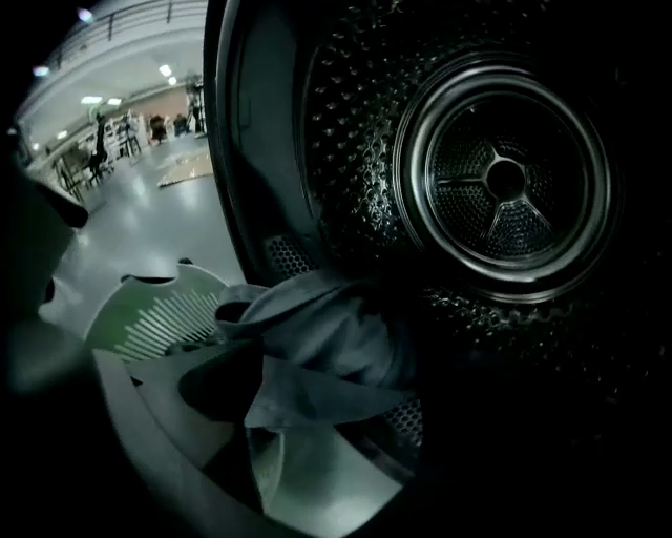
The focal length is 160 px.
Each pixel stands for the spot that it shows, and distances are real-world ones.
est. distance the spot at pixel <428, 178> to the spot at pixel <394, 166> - 10.3cm.
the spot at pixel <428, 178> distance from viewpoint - 37.2cm.
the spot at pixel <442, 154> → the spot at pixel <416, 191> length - 12.3cm.
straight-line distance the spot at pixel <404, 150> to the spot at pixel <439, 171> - 10.9cm.
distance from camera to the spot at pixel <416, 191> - 39.6cm.
